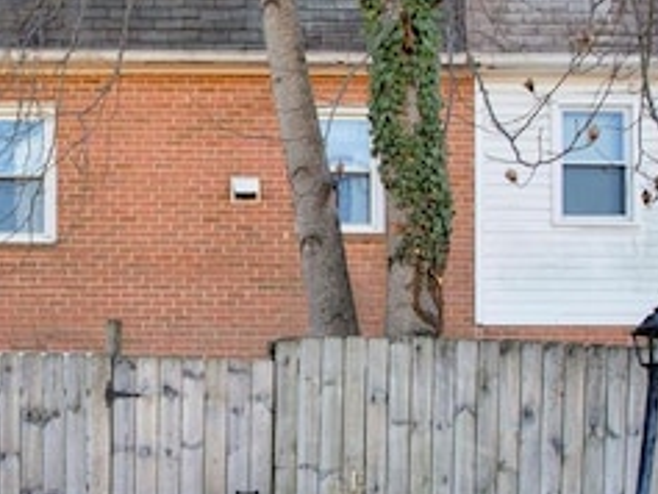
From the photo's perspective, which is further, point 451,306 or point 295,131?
point 451,306

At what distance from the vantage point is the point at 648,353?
682 cm

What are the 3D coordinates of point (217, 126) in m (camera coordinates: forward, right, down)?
(10.33, -1.12, -1.22)

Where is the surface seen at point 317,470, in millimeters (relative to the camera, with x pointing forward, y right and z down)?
(6410, -86, 1362)

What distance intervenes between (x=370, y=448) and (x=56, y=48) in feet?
18.1

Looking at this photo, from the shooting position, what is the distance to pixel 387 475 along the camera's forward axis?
21.2 ft

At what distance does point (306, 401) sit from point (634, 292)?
19.1ft

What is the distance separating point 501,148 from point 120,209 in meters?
3.98

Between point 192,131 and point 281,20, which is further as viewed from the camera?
point 192,131

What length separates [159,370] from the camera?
6324mm

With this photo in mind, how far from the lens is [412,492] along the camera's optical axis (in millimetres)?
6482

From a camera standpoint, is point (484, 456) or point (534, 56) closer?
point (484, 456)

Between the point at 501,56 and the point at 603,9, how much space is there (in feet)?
5.18

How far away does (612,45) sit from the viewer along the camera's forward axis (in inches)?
426

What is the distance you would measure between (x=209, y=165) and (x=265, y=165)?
559 millimetres

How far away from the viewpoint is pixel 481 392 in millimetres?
6616

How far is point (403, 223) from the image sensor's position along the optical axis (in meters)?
7.05

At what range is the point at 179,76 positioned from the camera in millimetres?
10232

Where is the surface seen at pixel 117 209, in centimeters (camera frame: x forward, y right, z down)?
(1010, -211, -38)

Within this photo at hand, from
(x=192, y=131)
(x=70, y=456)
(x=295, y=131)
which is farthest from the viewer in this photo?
(x=192, y=131)

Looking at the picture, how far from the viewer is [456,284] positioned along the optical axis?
428 inches

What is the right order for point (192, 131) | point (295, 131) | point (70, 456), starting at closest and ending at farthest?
point (70, 456) → point (295, 131) → point (192, 131)

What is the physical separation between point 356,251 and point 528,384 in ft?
13.3
